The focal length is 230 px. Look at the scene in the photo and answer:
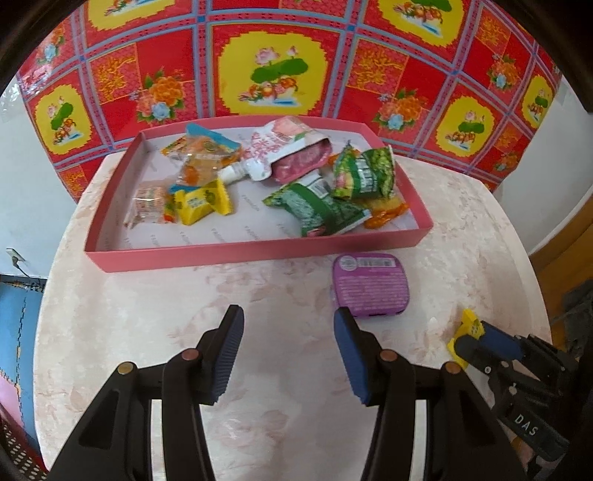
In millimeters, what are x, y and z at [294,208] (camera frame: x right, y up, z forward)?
(5, 32, 163)

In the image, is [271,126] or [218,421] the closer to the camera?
[218,421]

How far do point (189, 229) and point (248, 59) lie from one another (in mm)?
182

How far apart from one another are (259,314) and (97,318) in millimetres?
127

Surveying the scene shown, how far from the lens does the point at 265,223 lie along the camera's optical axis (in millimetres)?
181

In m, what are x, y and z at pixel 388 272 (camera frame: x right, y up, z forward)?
(0.073, -0.015, 0.152)

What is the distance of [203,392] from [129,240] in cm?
15.4

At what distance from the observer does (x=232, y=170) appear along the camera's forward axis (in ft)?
0.62

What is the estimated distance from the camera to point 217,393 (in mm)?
65

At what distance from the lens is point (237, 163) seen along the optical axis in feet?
0.63

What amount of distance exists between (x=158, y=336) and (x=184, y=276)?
48 mm

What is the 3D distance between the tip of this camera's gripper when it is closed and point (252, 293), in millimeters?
32

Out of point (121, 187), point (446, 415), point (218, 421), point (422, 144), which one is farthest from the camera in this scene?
point (422, 144)

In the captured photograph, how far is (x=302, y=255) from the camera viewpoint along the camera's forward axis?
16.7 centimetres

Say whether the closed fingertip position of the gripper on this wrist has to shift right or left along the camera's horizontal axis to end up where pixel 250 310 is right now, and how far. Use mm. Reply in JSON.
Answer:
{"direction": "left", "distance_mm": 24}

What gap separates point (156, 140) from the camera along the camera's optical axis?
21.2 cm

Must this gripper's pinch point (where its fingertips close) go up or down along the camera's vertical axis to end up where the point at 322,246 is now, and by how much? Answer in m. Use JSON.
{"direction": "up", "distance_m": 0.039}

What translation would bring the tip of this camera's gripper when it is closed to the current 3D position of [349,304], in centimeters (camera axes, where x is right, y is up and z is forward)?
(4.0, 0.1, 0.9)

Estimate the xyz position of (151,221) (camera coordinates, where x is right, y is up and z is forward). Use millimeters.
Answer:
(-116, 26, 167)

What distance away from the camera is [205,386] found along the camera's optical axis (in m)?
0.06

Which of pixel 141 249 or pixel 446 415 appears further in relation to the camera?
pixel 141 249

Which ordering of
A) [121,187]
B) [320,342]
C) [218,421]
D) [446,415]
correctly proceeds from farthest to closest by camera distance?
[121,187]
[320,342]
[218,421]
[446,415]

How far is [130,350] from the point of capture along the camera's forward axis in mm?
117

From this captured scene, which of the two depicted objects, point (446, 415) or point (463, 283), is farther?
point (463, 283)

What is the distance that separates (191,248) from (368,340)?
0.11m

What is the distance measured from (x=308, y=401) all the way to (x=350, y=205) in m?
0.14

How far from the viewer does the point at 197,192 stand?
0.16 m
